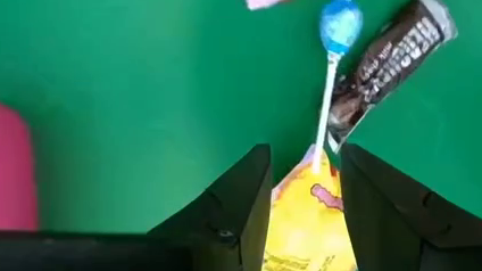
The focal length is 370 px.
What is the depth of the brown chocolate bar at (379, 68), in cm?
17.9
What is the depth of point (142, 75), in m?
0.18
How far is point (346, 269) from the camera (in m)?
0.18
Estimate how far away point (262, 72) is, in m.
0.18
